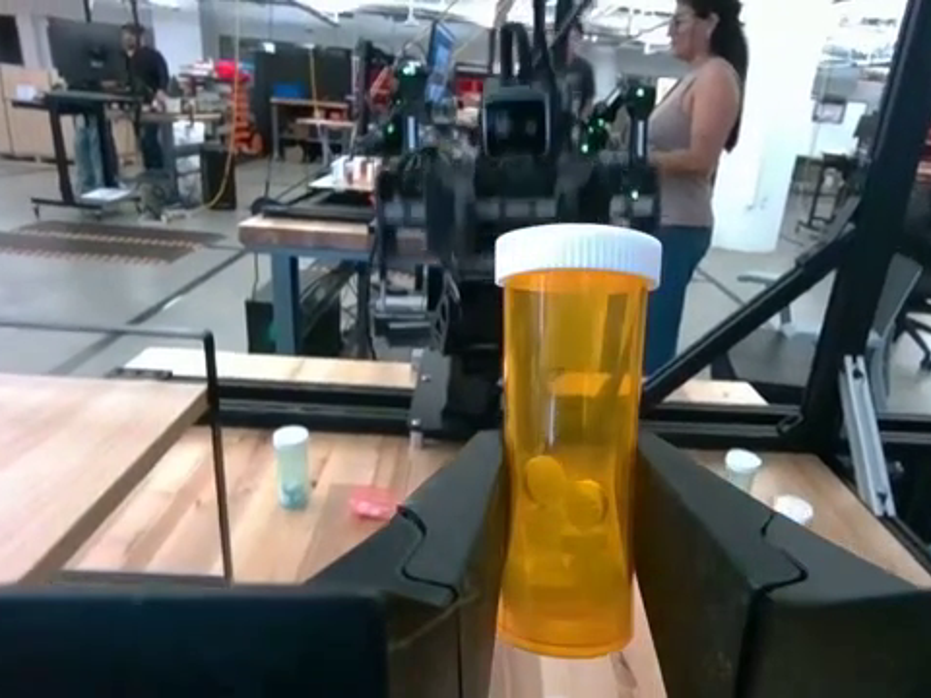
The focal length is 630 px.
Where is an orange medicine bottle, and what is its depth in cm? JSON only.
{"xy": [577, 270], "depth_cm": 9.4}
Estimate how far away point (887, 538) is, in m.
0.52
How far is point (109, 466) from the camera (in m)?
0.28
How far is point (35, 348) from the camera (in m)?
2.50
